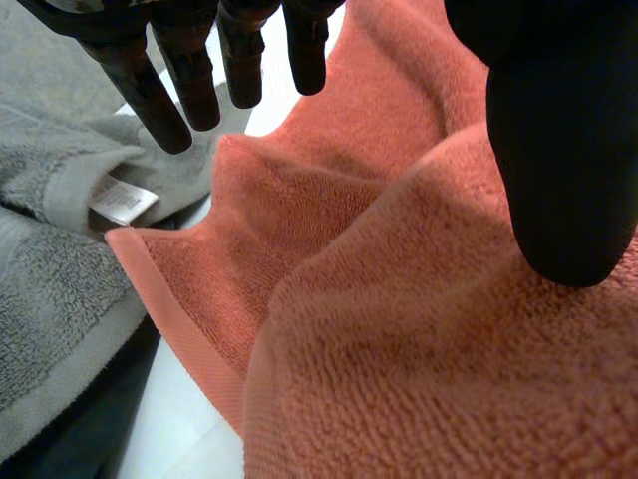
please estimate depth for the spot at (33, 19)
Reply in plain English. Along the camera's viewing axis, the spot at (33, 19) is 47.7 cm out.
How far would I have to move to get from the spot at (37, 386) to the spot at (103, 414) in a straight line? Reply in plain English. The straight-line distance between the spot at (37, 386) and the spot at (103, 414) is 3.0 cm.
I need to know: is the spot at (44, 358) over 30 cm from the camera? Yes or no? No.
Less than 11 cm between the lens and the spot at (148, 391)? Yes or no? No.
